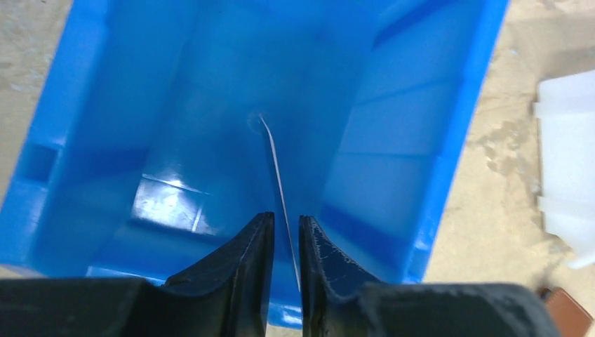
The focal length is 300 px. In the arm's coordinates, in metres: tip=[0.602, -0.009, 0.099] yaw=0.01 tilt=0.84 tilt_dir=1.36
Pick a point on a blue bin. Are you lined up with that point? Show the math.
Blue bin: at (449, 140)
Going straight down, the gripper lands at: (266, 201)
Error right in the image: about 0.064 m
Error up in the image: about 0.037 m
Image right, in the arm's axes = (cos(yaw), sin(yaw)) = (cos(0.01), sin(0.01)) = (1.000, 0.010)
Image up, in the arm's axes = (-sin(yaw), cos(yaw)) = (-0.010, 1.000)
Move = error right * image right + error up * image up = 0.064 * (1.000, 0.010) + 0.037 * (-0.010, 1.000) = (0.064, 0.038) m
Target = tip + move = (0.602, -0.009) + (0.064, 0.038) = (0.666, 0.029) m
Distance to move = sqrt(0.064^2 + 0.038^2) = 0.074 m
Lined up (within 0.02 m)? 0.074 >= 0.02, so no
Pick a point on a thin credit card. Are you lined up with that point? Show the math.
Thin credit card: at (273, 161)
Going straight down, the gripper lands at: (266, 201)
Error right in the image: about 0.005 m
Error up in the image: about 0.029 m
Image right, in the arm's axes = (cos(yaw), sin(yaw)) = (cos(0.01), sin(0.01)) = (1.000, 0.010)
Image up, in the arm's axes = (-sin(yaw), cos(yaw)) = (-0.010, 1.000)
Move = error right * image right + error up * image up = 0.005 * (1.000, 0.010) + 0.029 * (-0.010, 1.000) = (0.005, 0.029) m
Target = tip + move = (0.602, -0.009) + (0.005, 0.029) = (0.607, 0.020) m
Distance to move = sqrt(0.005^2 + 0.029^2) = 0.029 m
Lined up (within 0.02 m)? 0.029 >= 0.02, so no
